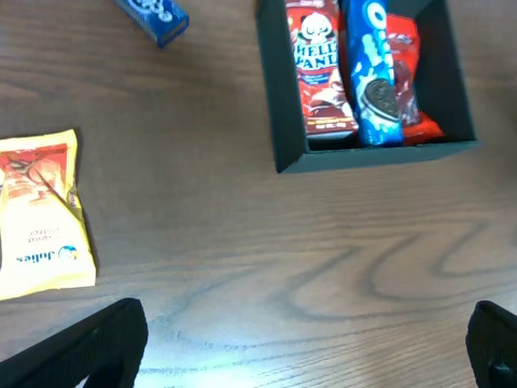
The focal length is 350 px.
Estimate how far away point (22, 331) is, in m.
0.273
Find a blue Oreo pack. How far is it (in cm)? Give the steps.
Position in the image: (369, 54)
Endpoints: (350, 76), (393, 70)
Size in pixels = sqrt((393 - 350)^2 + (76 - 70)^2) = 43 px
True size ≈ 4.2 cm
Depth = focal length * true size / size in pixels = 350 * 4.2 / 43 = 34.2 cm
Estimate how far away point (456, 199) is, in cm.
44.4
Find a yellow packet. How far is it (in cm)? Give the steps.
Position in the image: (29, 162)
Endpoints: (25, 137), (47, 288)
Size in pixels = sqrt((47 - 25)^2 + (288 - 137)^2) = 153 px
True size ≈ 12.2 cm
Depth = focal length * true size / size in pixels = 350 * 12.2 / 153 = 27.9 cm
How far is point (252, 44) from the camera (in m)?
0.379
